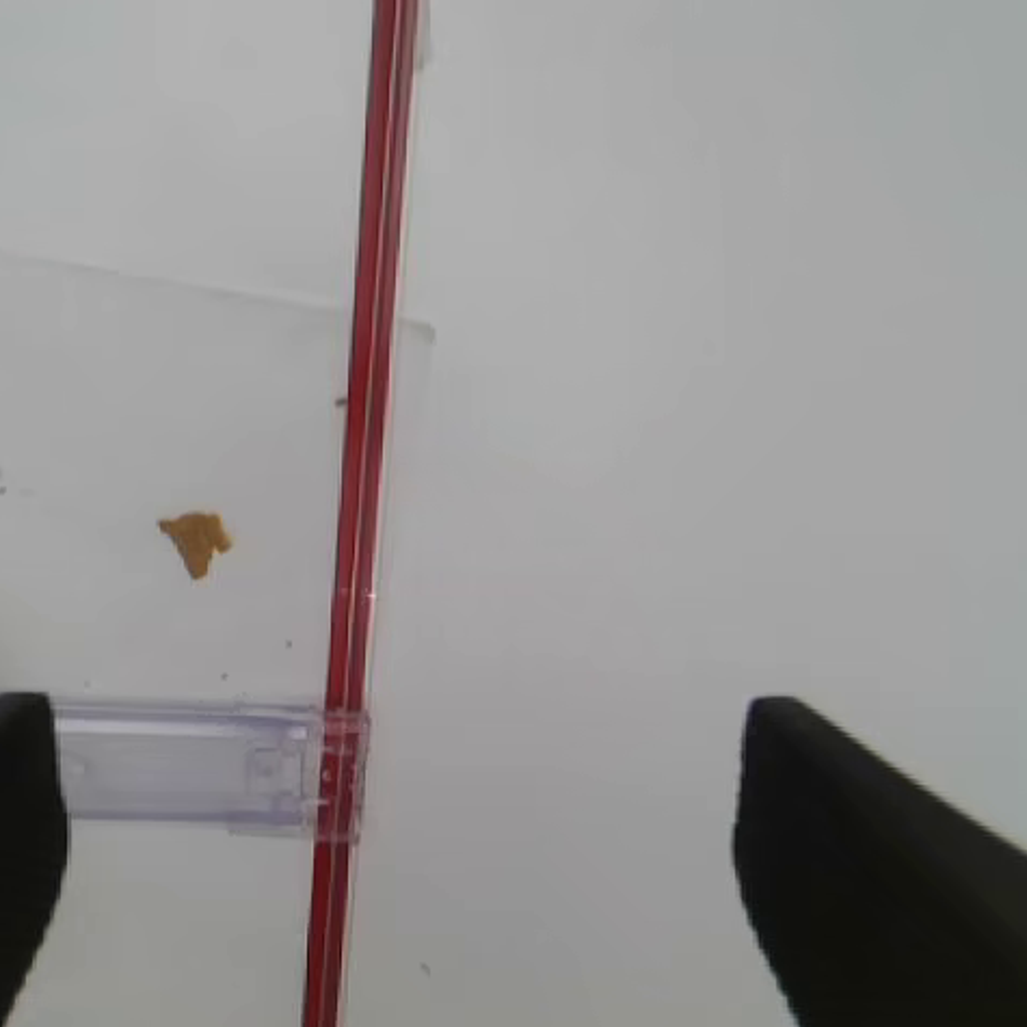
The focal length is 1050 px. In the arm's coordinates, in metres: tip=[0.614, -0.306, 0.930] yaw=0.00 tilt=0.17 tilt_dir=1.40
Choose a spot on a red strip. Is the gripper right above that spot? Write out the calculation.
Red strip: pixel (392, 37)
Going straight down, the gripper lands at: (378, 479)
Offset right in the image ≈ 0.003 m
Offset up in the image ≈ 0.109 m
Image right, in the arm's axes = (cos(yaw), sin(yaw)) = (cos(0.00), sin(0.00)) = (1.000, 0.000)
Image up, in the arm's axes = (-sin(yaw), cos(yaw)) = (0.000, 1.000)
Move = offset right * image right + offset up * image up = 0.003 * (1.000, 0.000) + 0.109 * (0.000, 1.000) = (0.003, 0.109) m
Target = tip + move = (0.614, -0.306) + (0.003, 0.109) = (0.617, -0.197) m
Distance to move = sqrt(0.003^2 + 0.109^2) = 0.109 m
Lined up (within 0.02 m)? 0.109 >= 0.02, so no
